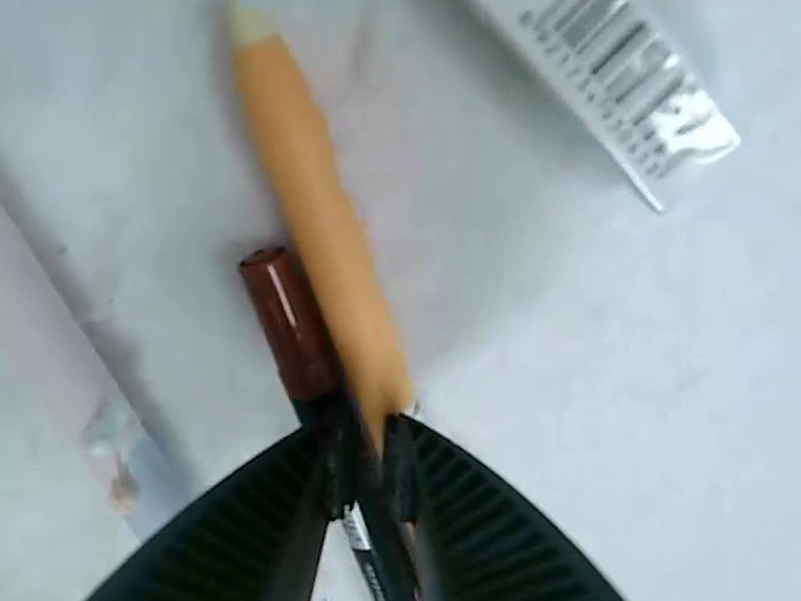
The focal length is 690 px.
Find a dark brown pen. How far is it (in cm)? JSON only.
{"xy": [289, 321], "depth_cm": 12.7}
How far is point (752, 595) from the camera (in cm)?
18.0
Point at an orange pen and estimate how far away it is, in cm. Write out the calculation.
Pixel: (317, 199)
Opposite edges: (289, 236), (353, 210)
Span in the image = √((353 − 289)² + (236 − 210)²) = 69 px
Actual span ≈ 1.2 cm
Depth = focal length × actual span ÷ span in the image = 690 × 1.2 ÷ 69 = 12.0 cm
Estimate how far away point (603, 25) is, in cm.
10.3
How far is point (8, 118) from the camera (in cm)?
12.1
